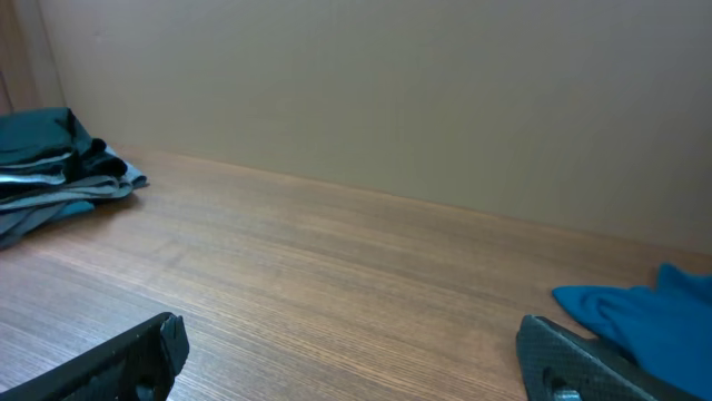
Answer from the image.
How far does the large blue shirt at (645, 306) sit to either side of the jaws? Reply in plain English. Probably 29.9 cm to the right.
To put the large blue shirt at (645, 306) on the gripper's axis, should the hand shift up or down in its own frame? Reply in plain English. Shift down.
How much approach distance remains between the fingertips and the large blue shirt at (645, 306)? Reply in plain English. Still 21.8 cm.
